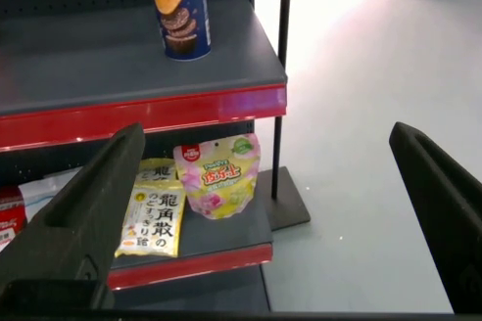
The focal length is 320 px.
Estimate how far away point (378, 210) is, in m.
1.423
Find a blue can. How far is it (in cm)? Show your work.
Position in the image: (181, 13)
Edges: (156, 16), (207, 9)
Span in the image = √((207 - 156)² + (16 - 9)²) = 51 px
Actual span ≈ 6.5 cm
Depth = focal length · actual span / span in the image = 320 · 6.5 / 51 = 40.8 cm
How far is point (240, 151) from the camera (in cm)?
66.7
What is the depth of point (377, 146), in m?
1.682
